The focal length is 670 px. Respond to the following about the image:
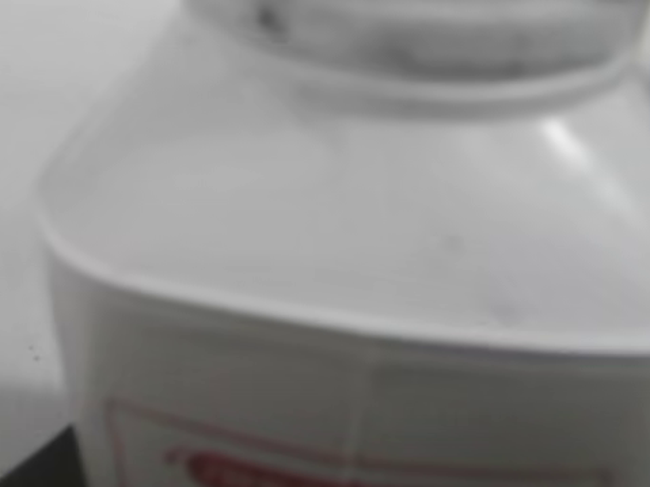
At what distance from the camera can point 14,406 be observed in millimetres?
133

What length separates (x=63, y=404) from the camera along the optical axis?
0.134 m

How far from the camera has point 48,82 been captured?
23.2 cm

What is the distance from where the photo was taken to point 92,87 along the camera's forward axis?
234 millimetres

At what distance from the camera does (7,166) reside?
191 mm

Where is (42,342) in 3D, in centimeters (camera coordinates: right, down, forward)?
(-6.0, 2.1, 14.5)

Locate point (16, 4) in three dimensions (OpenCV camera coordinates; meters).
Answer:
(-0.131, -0.102, 0.277)

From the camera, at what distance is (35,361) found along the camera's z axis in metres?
0.141

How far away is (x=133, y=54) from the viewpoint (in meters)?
0.255

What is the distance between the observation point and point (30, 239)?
0.555 ft

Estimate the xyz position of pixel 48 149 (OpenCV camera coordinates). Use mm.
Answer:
(-84, -28, 201)

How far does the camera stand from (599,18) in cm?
36.9
